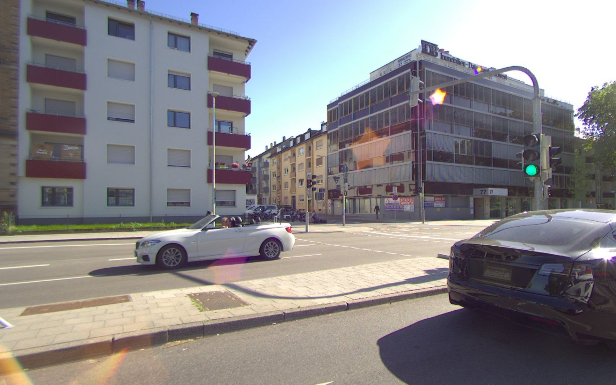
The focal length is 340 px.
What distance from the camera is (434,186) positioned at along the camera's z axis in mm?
37918

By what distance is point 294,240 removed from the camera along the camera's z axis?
1032 centimetres

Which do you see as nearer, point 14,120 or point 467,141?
point 14,120

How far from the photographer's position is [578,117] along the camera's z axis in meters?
47.1

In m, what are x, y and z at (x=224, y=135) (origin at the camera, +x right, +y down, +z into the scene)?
(-6.42, -4.17, 26.79)

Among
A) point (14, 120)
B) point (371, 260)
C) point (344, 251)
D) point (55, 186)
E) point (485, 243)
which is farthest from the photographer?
point (55, 186)

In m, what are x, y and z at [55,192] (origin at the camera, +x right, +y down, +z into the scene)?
(-16.05, -0.01, 22.25)

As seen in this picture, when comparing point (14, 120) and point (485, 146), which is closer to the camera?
point (14, 120)

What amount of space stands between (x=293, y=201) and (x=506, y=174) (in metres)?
36.1

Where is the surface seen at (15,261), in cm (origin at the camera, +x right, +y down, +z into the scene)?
(-892, 202, 1067)

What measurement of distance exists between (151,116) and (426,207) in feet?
92.8

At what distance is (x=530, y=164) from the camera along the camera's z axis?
9017mm

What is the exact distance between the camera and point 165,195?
24.6 m

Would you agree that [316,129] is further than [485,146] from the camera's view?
Yes

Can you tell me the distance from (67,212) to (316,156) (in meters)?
39.1

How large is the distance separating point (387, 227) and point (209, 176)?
13561 mm

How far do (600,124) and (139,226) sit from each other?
56520 mm

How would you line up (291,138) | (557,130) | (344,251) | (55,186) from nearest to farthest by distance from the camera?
(344,251) → (55,186) → (557,130) → (291,138)

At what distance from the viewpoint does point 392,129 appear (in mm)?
40016

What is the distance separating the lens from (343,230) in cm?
1999

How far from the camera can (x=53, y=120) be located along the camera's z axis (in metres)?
21.6

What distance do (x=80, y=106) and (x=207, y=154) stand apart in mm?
8725

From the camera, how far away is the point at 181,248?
29.2ft
